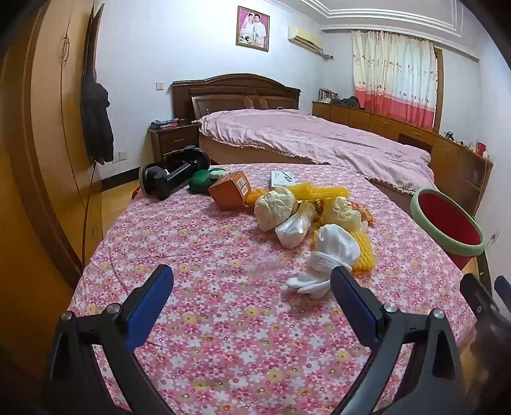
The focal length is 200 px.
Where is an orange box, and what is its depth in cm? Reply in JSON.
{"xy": [229, 192], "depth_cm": 30.1}
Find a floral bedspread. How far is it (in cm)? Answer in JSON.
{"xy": [235, 342], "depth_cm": 14.2}
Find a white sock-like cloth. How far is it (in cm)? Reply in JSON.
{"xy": [338, 248], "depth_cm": 18.3}
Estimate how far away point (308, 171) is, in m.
0.487
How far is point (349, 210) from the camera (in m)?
0.252
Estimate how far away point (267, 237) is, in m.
0.266
